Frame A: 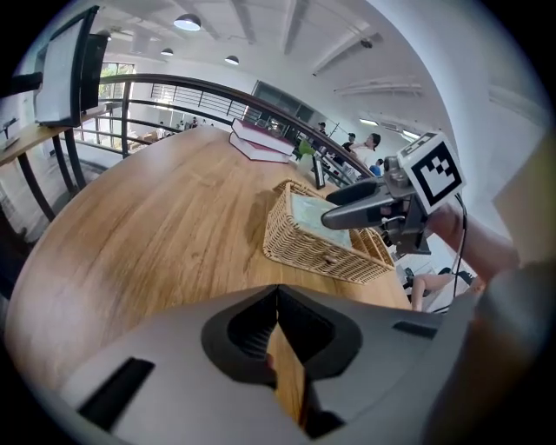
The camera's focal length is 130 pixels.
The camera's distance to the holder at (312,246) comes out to 0.19 m.
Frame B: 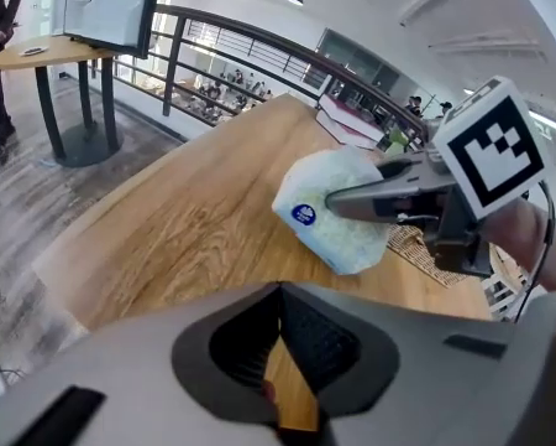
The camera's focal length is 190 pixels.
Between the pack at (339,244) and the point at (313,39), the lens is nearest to the pack at (339,244).
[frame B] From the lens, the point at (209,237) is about 0.22 m away.
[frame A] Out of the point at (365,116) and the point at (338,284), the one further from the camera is the point at (365,116).
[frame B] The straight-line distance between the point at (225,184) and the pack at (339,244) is 0.18 m.
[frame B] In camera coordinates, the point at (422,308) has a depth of 0.29 m.
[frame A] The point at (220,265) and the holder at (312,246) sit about 0.14 m from each other.
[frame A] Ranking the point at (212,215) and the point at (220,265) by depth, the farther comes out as the point at (212,215).
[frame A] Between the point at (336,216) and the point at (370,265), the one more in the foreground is the point at (336,216).
